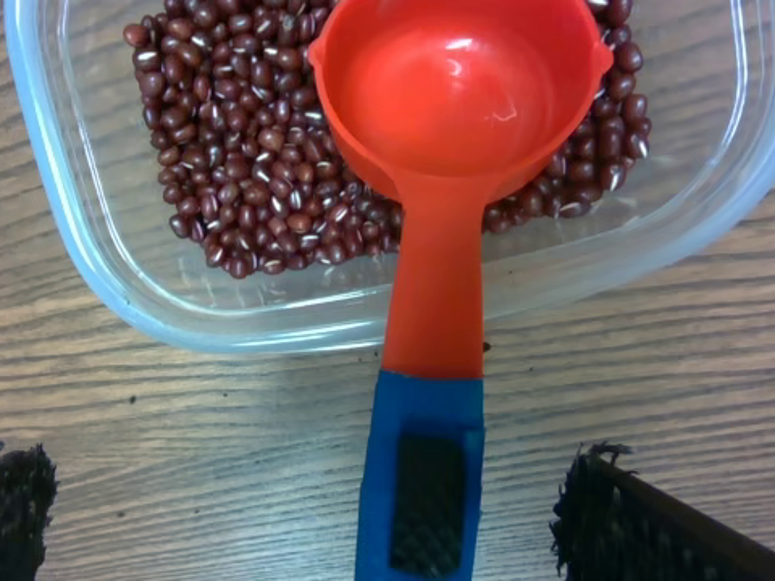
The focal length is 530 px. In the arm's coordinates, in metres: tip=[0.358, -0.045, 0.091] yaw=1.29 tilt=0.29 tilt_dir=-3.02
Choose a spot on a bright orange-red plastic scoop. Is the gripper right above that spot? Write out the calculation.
Bright orange-red plastic scoop: at (457, 79)
Spot straight below the gripper: (343, 348)
Error right in the picture ~ 0.032 m
Error up in the picture ~ 0.082 m
Picture right, in the arm's axes = (cos(yaw), sin(yaw)) = (cos(1.29), sin(1.29)) = (0.277, 0.961)
Picture up, in the arm's axes = (-sin(yaw), cos(yaw)) = (-0.961, 0.277)
Move = error right * picture right + error up * picture up = 0.032 * (0.277, 0.961) + 0.082 * (-0.961, 0.277) = (-0.070, 0.053) m
Target = tip + move = (0.358, -0.045) + (-0.070, 0.053) = (0.288, 0.008) m
Length of the move = sqrt((-0.070)**2 + 0.053**2) = 0.088 m
Lined up (within 0.02 m)? 0.088 >= 0.02, so no
